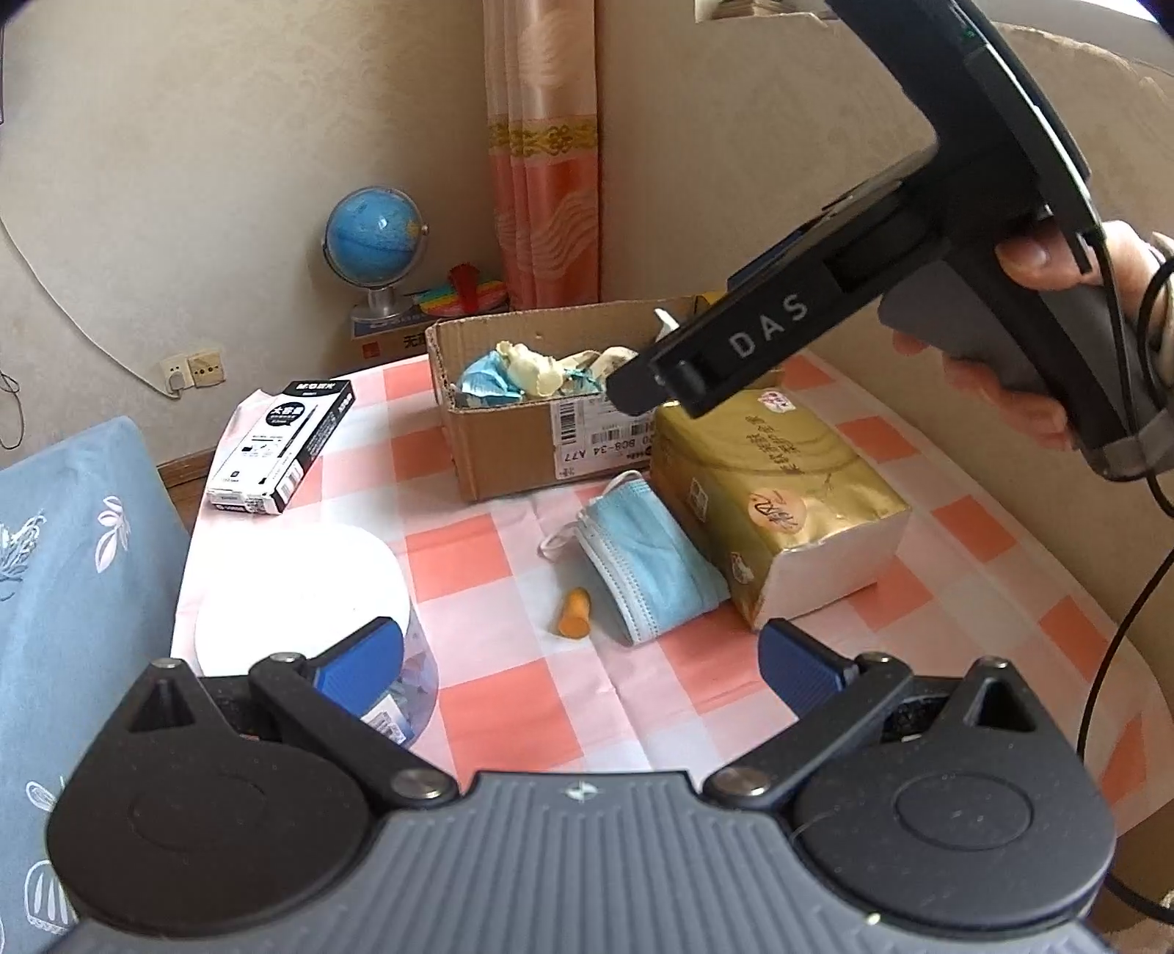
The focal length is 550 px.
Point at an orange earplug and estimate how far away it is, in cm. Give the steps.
Pixel: (573, 613)
Opposite edges: (574, 589), (574, 638)
Span in the image = 638 - 589 = 49 px
Physical span ~ 2.6 cm
Distance from the camera = focal length * physical span / span in the image = 550 * 2.6 / 49 = 29.2 cm
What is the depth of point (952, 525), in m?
0.320
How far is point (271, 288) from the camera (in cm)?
106.0
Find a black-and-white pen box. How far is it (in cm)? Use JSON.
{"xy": [283, 448], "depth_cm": 36.9}
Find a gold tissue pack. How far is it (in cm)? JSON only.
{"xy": [786, 507], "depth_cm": 25.1}
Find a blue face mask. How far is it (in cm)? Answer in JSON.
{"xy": [646, 566], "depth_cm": 27.3}
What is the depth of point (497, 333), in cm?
41.2
